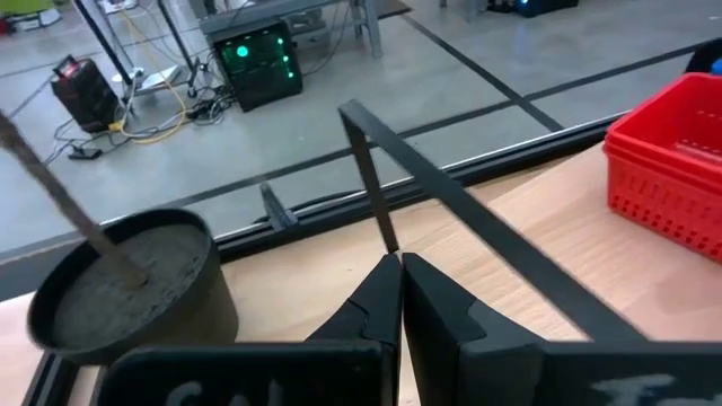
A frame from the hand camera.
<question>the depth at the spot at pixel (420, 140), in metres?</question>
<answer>1.898 metres</answer>
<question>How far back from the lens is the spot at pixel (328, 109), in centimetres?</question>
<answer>231.0 centimetres</answer>
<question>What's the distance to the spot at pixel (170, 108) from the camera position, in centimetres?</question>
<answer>269.6 centimetres</answer>
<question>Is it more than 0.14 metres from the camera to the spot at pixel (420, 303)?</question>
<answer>no</answer>
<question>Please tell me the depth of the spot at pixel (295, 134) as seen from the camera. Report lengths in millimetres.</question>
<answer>2153 millimetres</answer>
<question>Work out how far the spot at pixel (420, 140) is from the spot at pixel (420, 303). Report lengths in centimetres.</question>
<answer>187.5 centimetres</answer>
